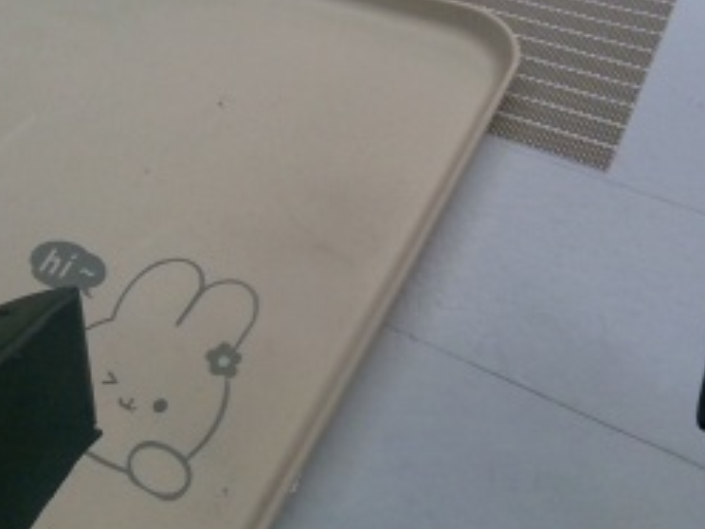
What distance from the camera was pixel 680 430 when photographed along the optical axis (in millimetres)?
182

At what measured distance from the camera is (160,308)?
210 mm

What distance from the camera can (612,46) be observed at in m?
0.276

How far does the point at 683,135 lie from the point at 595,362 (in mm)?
110

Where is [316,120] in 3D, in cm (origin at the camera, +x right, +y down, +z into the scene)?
(-1.5, -5.9, 25.4)

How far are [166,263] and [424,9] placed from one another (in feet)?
0.538

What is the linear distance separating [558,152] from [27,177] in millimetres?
212

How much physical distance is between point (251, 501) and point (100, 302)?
88 mm

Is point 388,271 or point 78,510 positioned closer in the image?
point 78,510

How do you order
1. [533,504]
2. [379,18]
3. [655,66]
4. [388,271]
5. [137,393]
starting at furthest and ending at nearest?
[379,18], [655,66], [388,271], [137,393], [533,504]

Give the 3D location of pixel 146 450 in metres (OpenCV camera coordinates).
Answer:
(-0.062, 0.056, 0.183)

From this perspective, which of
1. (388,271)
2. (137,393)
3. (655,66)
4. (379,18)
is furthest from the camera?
(379,18)

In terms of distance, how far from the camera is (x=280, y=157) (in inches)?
9.63

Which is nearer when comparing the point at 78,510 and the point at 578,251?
the point at 78,510

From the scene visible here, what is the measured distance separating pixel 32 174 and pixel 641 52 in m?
0.263

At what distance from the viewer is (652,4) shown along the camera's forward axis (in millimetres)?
291

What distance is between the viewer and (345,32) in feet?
0.930

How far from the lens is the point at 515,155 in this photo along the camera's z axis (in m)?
0.242

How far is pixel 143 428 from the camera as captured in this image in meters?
0.187

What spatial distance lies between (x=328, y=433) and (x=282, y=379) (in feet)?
0.074

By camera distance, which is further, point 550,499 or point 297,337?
point 297,337

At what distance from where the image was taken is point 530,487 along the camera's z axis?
0.175 meters

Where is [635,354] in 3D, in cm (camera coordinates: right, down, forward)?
(8.9, 2.8, 19.6)
